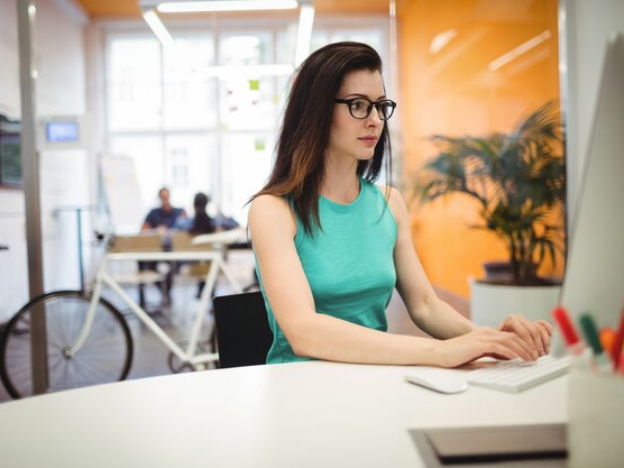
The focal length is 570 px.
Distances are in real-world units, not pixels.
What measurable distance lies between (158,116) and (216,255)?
45.2 inches

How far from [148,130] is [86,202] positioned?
0.62 metres

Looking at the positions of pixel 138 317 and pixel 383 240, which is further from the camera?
pixel 138 317

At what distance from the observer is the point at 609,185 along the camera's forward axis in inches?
23.8

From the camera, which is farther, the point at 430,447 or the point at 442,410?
the point at 442,410

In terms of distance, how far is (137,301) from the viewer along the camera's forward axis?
10.0ft

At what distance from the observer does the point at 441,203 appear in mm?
5011

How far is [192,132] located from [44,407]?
3100 mm

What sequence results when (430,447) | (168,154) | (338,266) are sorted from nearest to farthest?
1. (430,447)
2. (338,266)
3. (168,154)

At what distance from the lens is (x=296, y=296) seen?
43.5 inches

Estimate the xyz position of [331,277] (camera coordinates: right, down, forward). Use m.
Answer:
(0.04, 0.10, 1.28)

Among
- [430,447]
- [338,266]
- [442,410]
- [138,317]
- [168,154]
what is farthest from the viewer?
[168,154]

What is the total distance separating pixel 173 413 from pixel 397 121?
4448 millimetres

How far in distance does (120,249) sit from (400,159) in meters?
2.71

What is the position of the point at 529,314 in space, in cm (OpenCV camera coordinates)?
(124, 46, 327)

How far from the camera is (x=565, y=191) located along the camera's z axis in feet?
12.0

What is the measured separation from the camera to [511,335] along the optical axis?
0.96m

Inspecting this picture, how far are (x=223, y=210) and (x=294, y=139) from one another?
2450 millimetres

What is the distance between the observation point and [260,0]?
12.2 feet

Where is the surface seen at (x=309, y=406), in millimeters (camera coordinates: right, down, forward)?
(-4, 234, 774)

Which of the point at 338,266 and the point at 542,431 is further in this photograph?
the point at 338,266

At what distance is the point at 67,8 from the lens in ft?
11.2

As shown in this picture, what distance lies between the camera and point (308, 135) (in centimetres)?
131
